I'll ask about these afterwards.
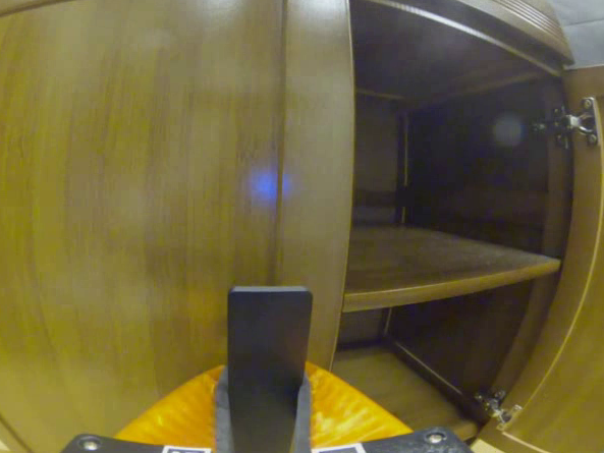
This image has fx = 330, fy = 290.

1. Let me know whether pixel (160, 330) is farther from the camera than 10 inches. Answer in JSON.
{"result": false}
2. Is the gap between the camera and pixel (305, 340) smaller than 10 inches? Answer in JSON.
{"result": true}
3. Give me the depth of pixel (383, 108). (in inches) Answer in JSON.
{"result_in": 21.8}
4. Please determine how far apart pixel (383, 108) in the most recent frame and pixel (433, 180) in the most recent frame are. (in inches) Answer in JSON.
{"result_in": 7.1}
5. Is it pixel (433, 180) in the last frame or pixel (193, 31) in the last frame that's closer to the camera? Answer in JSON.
{"result": "pixel (193, 31) in the last frame"}
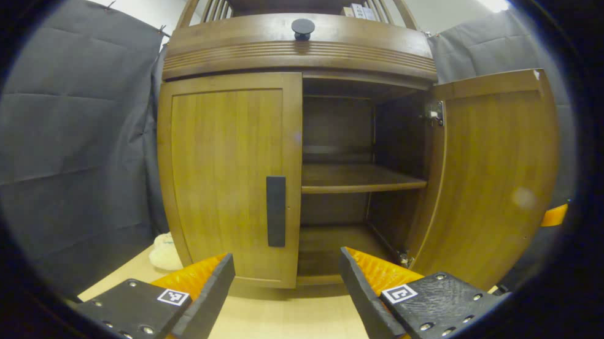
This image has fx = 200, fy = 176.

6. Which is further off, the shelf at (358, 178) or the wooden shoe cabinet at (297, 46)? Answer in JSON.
{"result": "shelf"}
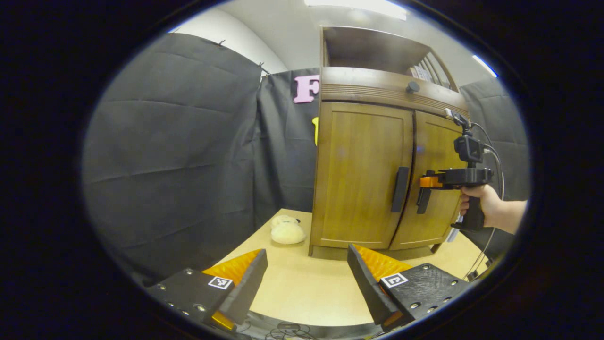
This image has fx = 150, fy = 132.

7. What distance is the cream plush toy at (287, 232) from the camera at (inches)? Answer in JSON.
{"result_in": 23.6}
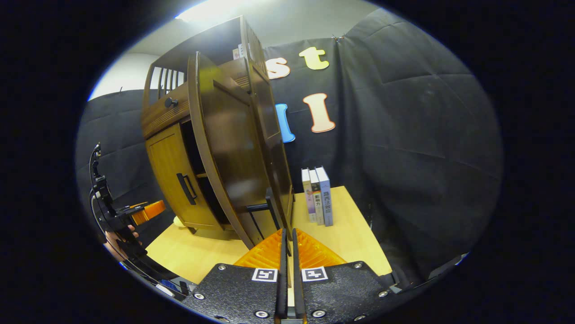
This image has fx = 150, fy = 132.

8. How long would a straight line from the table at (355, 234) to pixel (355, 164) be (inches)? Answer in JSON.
{"result_in": 25.8}
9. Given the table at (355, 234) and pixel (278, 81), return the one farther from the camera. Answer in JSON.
{"result": "pixel (278, 81)"}
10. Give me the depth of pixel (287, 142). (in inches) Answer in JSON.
{"result_in": 41.7}
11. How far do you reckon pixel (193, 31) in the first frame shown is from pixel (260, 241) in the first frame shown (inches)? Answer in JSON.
{"result_in": 4.8}
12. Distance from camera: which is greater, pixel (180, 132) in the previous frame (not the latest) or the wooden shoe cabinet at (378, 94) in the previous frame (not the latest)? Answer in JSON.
{"result": "pixel (180, 132) in the previous frame (not the latest)"}
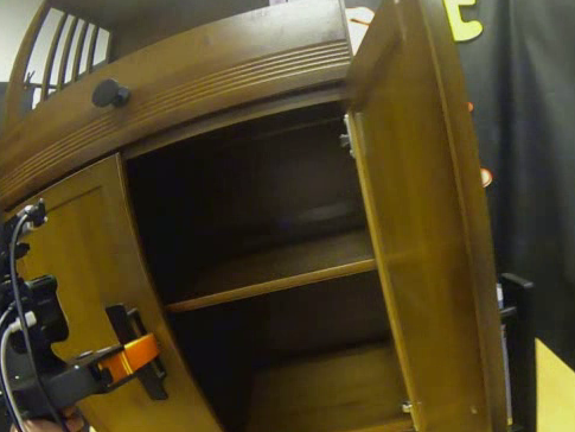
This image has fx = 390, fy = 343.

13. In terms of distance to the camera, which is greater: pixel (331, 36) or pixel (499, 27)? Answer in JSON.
{"result": "pixel (499, 27)"}
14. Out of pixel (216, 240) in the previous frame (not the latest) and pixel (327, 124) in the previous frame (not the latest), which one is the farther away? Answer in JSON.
{"result": "pixel (327, 124) in the previous frame (not the latest)"}
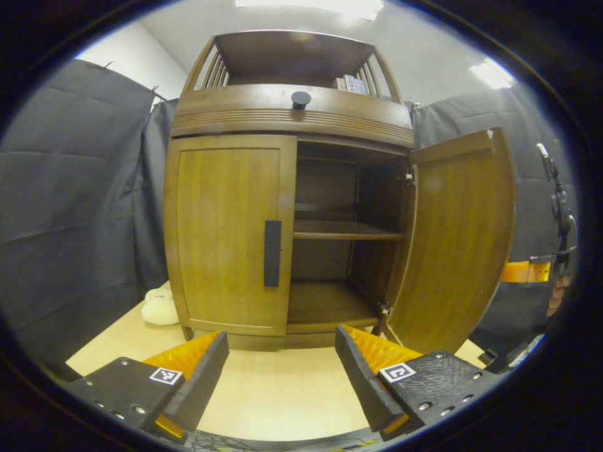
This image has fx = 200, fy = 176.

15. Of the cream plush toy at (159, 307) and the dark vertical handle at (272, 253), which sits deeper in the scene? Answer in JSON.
{"result": "cream plush toy"}
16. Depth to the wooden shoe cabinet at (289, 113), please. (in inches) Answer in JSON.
{"result_in": 14.5}
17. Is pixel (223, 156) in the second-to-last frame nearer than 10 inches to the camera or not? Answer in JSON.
{"result": false}
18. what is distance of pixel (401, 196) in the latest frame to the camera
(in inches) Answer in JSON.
{"result_in": 18.9}
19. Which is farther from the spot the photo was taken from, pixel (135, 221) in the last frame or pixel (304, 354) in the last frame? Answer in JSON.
{"result": "pixel (135, 221) in the last frame"}
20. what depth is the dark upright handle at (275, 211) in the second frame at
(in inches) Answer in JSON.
{"result_in": 12.5}
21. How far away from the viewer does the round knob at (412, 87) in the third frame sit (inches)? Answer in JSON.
{"result_in": 11.3}
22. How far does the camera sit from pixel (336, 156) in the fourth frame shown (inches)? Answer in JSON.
{"result_in": 40.6}
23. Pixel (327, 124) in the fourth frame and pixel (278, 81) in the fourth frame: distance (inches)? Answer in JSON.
{"result_in": 21.3}
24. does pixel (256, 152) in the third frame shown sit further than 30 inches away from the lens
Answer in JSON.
{"result": true}
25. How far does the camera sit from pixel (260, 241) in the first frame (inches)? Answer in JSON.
{"result_in": 6.1}
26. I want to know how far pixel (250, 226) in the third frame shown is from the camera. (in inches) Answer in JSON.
{"result_in": 46.5}
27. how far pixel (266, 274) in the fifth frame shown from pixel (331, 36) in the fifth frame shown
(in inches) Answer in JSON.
{"result_in": 13.4}
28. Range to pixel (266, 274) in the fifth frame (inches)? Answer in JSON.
{"result_in": 19.1}
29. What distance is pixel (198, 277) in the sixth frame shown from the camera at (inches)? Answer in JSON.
{"result_in": 16.1}
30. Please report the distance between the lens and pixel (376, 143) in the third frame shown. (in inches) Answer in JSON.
{"result_in": 15.5}
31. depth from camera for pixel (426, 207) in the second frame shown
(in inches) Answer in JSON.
{"result_in": 14.7}
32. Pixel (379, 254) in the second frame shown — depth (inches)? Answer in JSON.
{"result_in": 20.7}
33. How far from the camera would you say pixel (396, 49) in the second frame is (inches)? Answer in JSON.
{"result_in": 11.5}
